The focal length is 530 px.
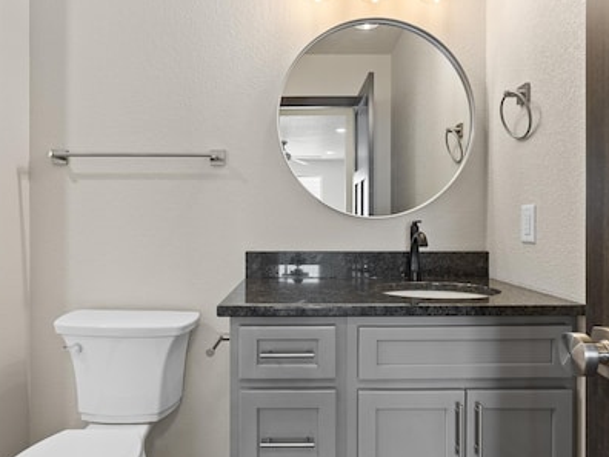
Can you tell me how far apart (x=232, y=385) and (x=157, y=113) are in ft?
3.73

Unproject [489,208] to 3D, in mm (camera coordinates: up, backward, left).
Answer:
(74, -1981, -694)

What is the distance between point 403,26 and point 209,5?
73 cm

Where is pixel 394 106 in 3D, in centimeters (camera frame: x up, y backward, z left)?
(46, -201, -34)

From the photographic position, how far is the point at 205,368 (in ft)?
6.51

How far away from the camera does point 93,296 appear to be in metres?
1.98

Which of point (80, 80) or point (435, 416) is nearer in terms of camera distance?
point (435, 416)

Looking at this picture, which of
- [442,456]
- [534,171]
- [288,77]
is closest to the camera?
[442,456]

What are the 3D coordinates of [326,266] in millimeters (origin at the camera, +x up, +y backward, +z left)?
(-145, -1985, -83)

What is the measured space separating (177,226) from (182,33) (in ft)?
2.39

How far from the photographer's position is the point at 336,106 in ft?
6.59

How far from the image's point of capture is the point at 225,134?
2.00m

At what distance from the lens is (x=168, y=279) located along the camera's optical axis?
1988 mm

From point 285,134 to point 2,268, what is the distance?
1.10 metres

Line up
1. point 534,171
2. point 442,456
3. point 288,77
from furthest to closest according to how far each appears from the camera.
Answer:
point 288,77, point 534,171, point 442,456

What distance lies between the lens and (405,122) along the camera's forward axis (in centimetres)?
200

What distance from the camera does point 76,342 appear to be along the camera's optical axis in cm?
171

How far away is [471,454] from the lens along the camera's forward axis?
4.28ft

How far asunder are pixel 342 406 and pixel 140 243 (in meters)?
1.05

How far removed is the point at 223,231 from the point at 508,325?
1.08m

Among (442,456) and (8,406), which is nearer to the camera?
(442,456)

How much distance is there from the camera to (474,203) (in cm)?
202

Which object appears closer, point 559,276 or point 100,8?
point 559,276
